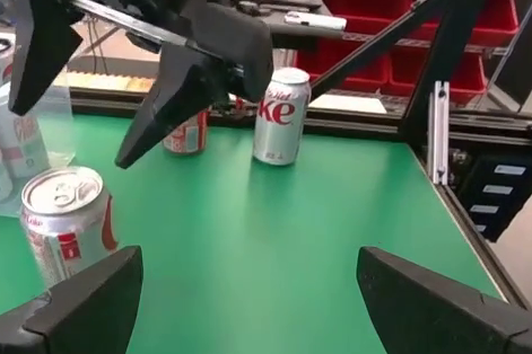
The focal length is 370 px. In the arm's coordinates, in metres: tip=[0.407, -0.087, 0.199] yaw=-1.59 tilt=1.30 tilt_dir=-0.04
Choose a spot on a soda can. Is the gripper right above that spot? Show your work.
Soda can: at (66, 218)
Where the gripper would land: below the picture
Offset right in the picture: about -0.104 m
Offset up in the picture: about 0.110 m
Picture right, in the arm's axes = (cos(yaw), sin(yaw)) = (cos(-1.59), sin(-1.59)) = (-0.019, -1.000)
Picture up, in the arm's axes = (-sin(yaw), cos(yaw)) = (1.000, -0.019)
Move = offset right * picture right + offset up * picture up = -0.104 * (-0.019, -1.000) + 0.110 * (1.000, -0.019) = (0.112, 0.102) m
Goal = tip + move = (0.407, -0.087) + (0.112, 0.102) = (0.519, 0.015) m
Distance to move = sqrt(0.112^2 + 0.102^2) = 0.151 m
Lined up (within 0.02 m)? 0.151 >= 0.02, so no
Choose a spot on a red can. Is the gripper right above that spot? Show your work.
Red can: at (184, 142)
Where the gripper would land: below the picture
Offset right in the picture: about -0.045 m
Offset up in the picture: about 0.375 m
Picture right, in the arm's axes = (cos(yaw), sin(yaw)) = (cos(-1.59), sin(-1.59)) = (-0.019, -1.000)
Picture up, in the arm's axes = (-sin(yaw), cos(yaw)) = (1.000, -0.019)
Move = offset right * picture right + offset up * picture up = -0.045 * (-0.019, -1.000) + 0.375 * (1.000, -0.019) = (0.376, 0.038) m
Goal = tip + move = (0.407, -0.087) + (0.376, 0.038) = (0.783, -0.049) m
Distance to move = sqrt(0.376^2 + 0.038^2) = 0.378 m
Lined up (within 0.02 m)? 0.378 >= 0.02, so no
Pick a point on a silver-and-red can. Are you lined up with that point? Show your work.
Silver-and-red can: at (285, 104)
Where the gripper would land: below the picture
Offset right in the picture: about 0.078 m
Offset up in the picture: about 0.360 m
Picture right, in the arm's axes = (cos(yaw), sin(yaw)) = (cos(-1.59), sin(-1.59)) = (-0.019, -1.000)
Picture up, in the arm's axes = (-sin(yaw), cos(yaw)) = (1.000, -0.019)
Move = offset right * picture right + offset up * picture up = 0.078 * (-0.019, -1.000) + 0.360 * (1.000, -0.019) = (0.359, -0.085) m
Goal = tip + move = (0.407, -0.087) + (0.359, -0.085) = (0.766, -0.172) m
Distance to move = sqrt(0.359^2 + (-0.085)^2) = 0.369 m
Lined up (within 0.02 m)? 0.369 >= 0.02, so no
